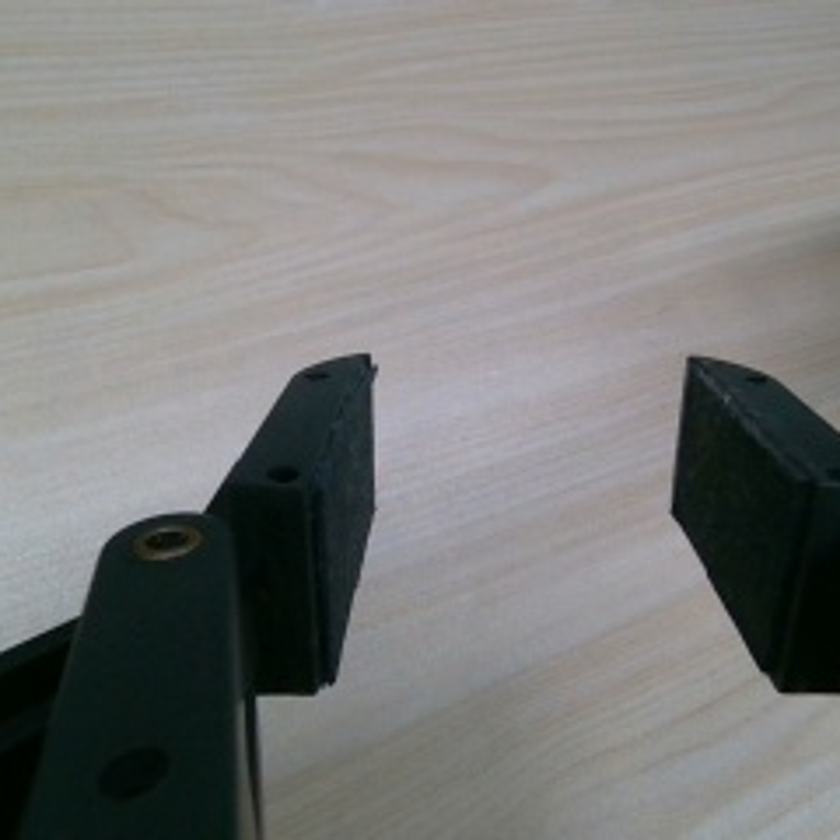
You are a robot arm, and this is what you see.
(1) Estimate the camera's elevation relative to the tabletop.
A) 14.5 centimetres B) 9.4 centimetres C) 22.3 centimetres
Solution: A
